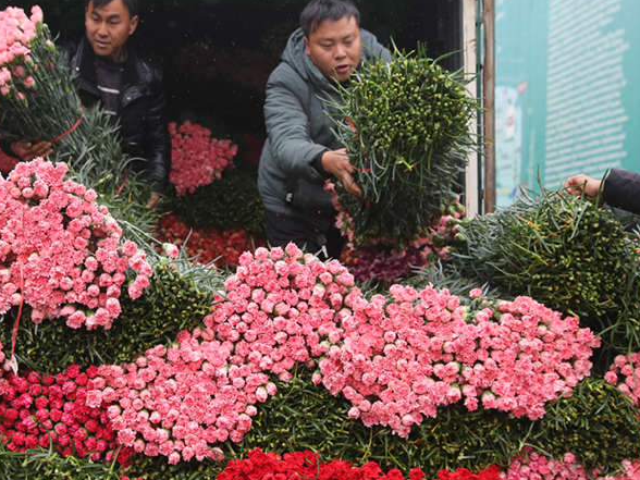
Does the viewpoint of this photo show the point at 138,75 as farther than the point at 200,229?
No

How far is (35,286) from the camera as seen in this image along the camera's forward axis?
6.62ft

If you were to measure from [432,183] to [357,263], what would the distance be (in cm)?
55

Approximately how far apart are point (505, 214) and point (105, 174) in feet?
5.74

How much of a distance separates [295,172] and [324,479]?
1.18 m

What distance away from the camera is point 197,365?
6.84 ft

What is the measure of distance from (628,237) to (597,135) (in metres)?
3.58

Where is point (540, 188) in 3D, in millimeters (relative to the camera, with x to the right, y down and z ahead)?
(732, -169, 2387)

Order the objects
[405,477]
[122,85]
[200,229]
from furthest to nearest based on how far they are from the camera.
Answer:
[200,229], [122,85], [405,477]

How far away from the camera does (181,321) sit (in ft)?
6.96

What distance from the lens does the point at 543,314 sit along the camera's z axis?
211 cm

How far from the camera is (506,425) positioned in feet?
6.88

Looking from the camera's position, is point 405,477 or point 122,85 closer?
point 405,477

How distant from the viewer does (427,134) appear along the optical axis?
219 centimetres

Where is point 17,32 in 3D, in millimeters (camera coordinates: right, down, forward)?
(-1158, -796, 2665)

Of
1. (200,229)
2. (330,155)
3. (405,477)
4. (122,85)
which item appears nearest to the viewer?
(405,477)

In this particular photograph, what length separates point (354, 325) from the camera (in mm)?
2113

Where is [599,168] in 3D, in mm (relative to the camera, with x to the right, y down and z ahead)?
(2093, -536, 5414)

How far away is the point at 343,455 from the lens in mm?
2070

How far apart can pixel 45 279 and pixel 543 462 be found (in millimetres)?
1563

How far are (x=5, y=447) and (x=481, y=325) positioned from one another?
56.4 inches

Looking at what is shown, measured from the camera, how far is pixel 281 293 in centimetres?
217

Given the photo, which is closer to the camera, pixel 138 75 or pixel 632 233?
pixel 632 233
